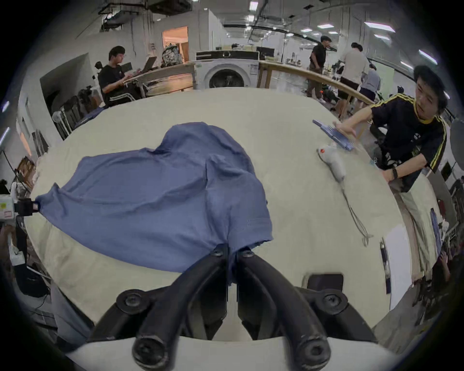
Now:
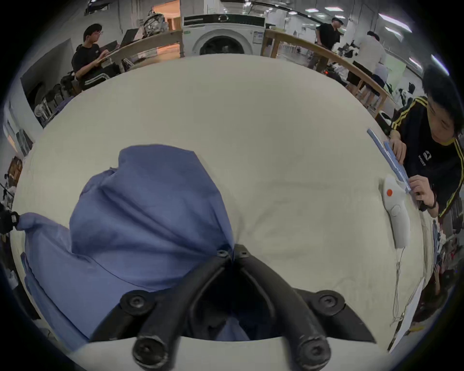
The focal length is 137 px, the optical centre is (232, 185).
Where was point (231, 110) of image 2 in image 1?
[231, 122]
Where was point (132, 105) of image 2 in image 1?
[176, 118]
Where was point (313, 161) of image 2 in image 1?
[269, 140]
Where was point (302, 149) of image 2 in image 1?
[263, 136]
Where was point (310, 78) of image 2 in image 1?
[287, 100]
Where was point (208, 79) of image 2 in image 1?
[219, 107]
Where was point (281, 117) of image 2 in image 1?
[255, 124]
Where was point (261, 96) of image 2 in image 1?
[247, 115]
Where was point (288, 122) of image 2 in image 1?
[259, 126]
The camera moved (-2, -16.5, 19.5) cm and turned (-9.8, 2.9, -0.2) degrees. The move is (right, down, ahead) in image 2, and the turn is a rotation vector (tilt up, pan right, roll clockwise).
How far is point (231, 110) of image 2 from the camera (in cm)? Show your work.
Same point in image 1: (231, 122)
Lens distortion: too large to triangulate
Estimated depth ~ 20.0 cm
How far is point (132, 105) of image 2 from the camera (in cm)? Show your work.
Same point in image 1: (176, 118)
Lens distortion: too large to triangulate
Estimated depth ~ 21.2 cm
